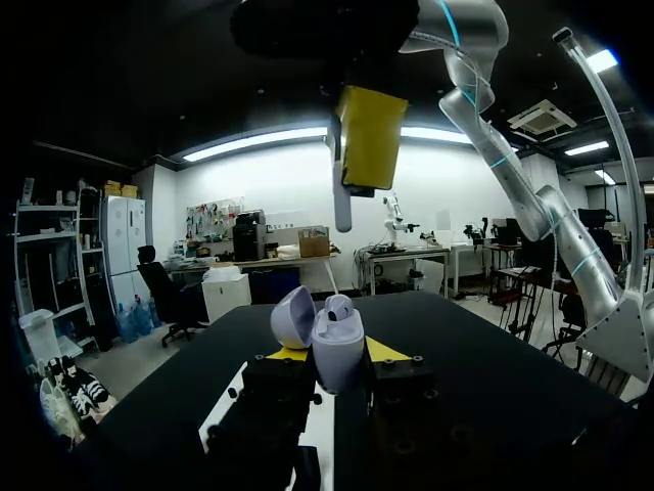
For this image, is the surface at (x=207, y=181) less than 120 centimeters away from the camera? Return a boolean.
false
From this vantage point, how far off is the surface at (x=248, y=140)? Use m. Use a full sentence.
In camera coordinates, the surface at (x=248, y=140) has a depth of 2.536 meters.
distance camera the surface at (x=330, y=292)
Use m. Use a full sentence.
The camera is separated from the surface at (x=330, y=292) by 3.129 meters.
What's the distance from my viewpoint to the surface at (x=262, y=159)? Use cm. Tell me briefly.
The surface at (x=262, y=159) sits 300.8 centimeters from the camera.
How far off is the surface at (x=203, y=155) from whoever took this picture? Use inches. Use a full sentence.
The estimated depth of the surface at (x=203, y=155) from the camera is 102.0 inches.
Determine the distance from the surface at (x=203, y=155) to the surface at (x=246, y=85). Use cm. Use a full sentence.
A straight line from the surface at (x=203, y=155) to the surface at (x=246, y=85) would be 127.5 centimeters long.
